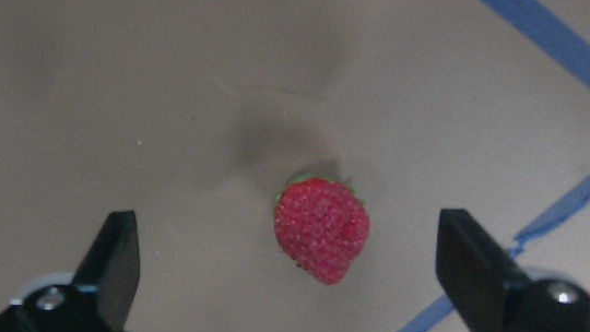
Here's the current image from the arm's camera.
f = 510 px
<question>Before grasping the strawberry, what lateral and vertical alignment move is needed, in cm? Roughly is fine.</question>
<answer>1 cm to the right; 0 cm up.</answer>
